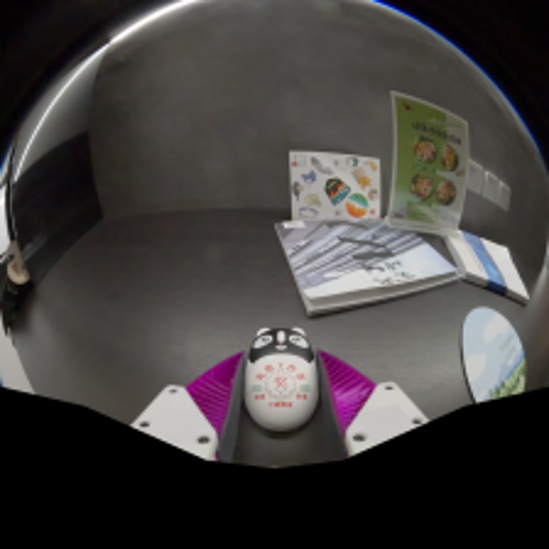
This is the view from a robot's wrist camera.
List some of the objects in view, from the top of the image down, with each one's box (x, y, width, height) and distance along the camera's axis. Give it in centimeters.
white sticker sheet: [289, 152, 93, 69], 42.0 cm
gray hardcover book: [274, 221, 184, 95], 30.3 cm

